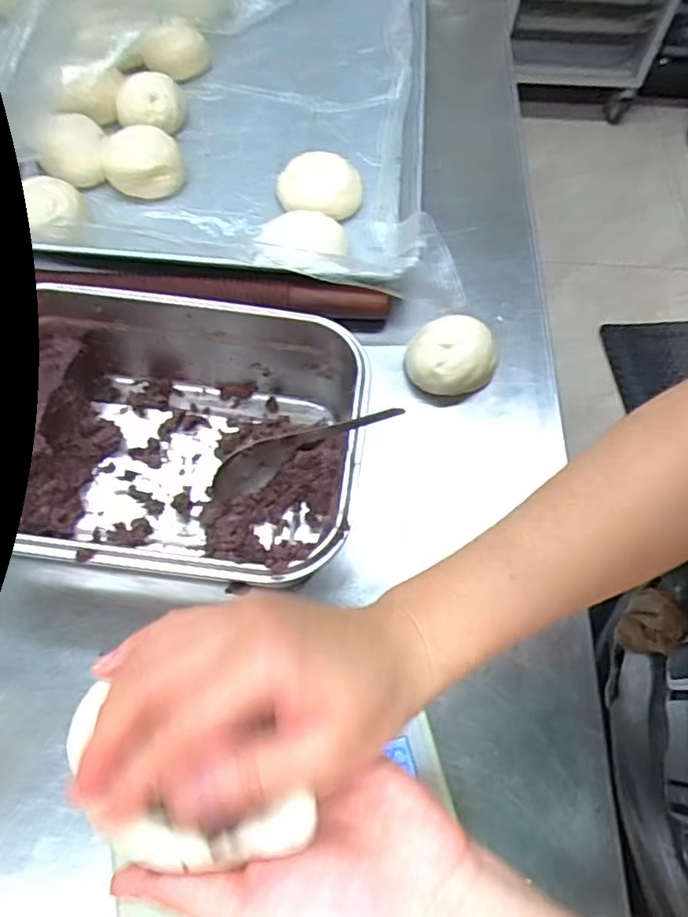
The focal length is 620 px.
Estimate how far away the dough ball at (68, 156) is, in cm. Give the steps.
Edge pixels: (78, 113), (78, 189)
Physical size ≈ 7.6 cm
Size in pixels = 189 - 113 = 76 px
Depth = focal length × physical size / size in pixels = 620 × 7.6 / 76 = 62.0 cm
